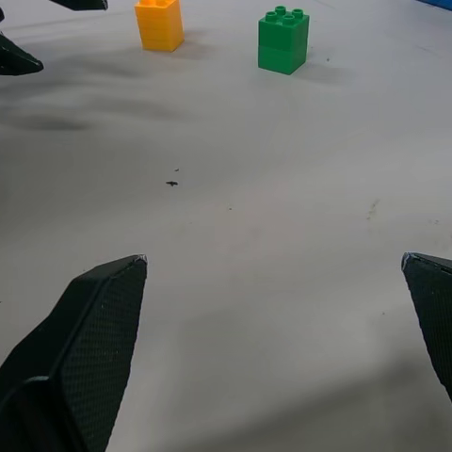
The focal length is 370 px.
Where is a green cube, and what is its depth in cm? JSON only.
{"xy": [283, 28], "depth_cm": 27.9}
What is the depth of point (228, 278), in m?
0.154
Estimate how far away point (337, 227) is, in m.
0.172
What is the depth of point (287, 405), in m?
0.118
